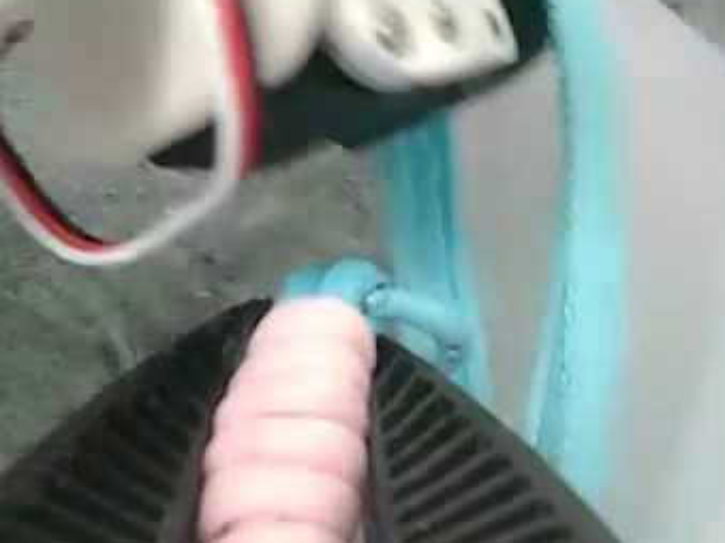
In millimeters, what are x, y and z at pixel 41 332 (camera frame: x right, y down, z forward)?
(-83, 16, 252)

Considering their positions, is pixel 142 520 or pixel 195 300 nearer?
pixel 142 520

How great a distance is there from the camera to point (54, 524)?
0.300 feet

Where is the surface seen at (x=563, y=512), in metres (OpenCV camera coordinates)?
(0.019, 0.023, 0.095)

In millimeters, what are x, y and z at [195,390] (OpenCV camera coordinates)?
(-19, 14, 114)

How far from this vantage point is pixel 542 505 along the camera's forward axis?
0.096 metres

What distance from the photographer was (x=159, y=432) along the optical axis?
0.352 ft

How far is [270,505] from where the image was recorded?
3.97 inches

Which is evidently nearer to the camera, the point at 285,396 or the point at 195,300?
the point at 285,396

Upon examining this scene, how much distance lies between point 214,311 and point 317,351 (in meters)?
0.154

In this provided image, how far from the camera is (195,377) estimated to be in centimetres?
11.6

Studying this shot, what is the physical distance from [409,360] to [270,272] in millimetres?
154

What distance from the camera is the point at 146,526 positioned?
94 millimetres

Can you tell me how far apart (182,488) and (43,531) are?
0.048 feet

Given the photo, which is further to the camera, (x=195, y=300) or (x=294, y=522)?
(x=195, y=300)

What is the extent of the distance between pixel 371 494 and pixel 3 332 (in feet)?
0.571

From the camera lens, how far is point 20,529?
90 millimetres

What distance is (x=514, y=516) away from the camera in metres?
0.095

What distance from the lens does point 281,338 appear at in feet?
0.388

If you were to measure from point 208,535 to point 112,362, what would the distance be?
0.162 m
